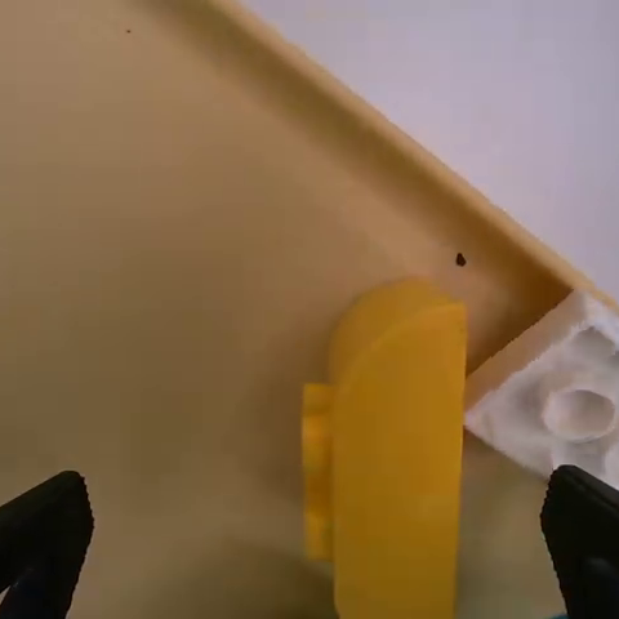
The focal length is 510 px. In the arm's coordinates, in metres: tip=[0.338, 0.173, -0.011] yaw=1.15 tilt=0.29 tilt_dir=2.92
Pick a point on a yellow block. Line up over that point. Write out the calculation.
Yellow block: at (396, 466)
Spot straight below the gripper: (319, 497)
Offset right in the image ≈ 0.013 m
Offset up in the image ≈ 0.015 m
Image right, in the arm's axes = (cos(yaw), sin(yaw)) = (cos(1.15), sin(1.15)) = (0.408, 0.913)
Image up, in the arm's axes = (-sin(yaw), cos(yaw)) = (-0.913, 0.408)
Move = offset right × image right + offset up × image up = 0.013 × (0.408, 0.913) + 0.015 × (-0.913, 0.408) = (-0.008, 0.018) m
New position = tip + move = (0.338, 0.173) + (-0.008, 0.018) = (0.330, 0.191) m
Distance to move = √((-0.008)² + 0.018²) = 0.01970 m
Lined up before moving (within 0.02 m)? 0.01970 < 0.02, so yes
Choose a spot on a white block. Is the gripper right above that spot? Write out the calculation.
White block: at (589, 374)
Spot straight below the gripper: (319, 497)
Offset right in the image ≈ 0.049 m
Offset up in the image ≈ 0.024 m
Image right, in the arm's axes = (cos(yaw), sin(yaw)) = (cos(1.15), sin(1.15)) = (0.408, 0.913)
Image up, in the arm's axes = (-sin(yaw), cos(yaw)) = (-0.913, 0.408)
Move = offset right × image right + offset up × image up = 0.049 × (0.408, 0.913) + 0.024 × (-0.913, 0.408) = (-0.002, 0.055) m
New position = tip + move = (0.338, 0.173) + (-0.002, 0.055) = (0.336, 0.228) m
Distance to move = √((-0.002)² + 0.055²) = 0.055 m
Lined up (within 0.02 m)? 0.055 ≥ 0.02, so no
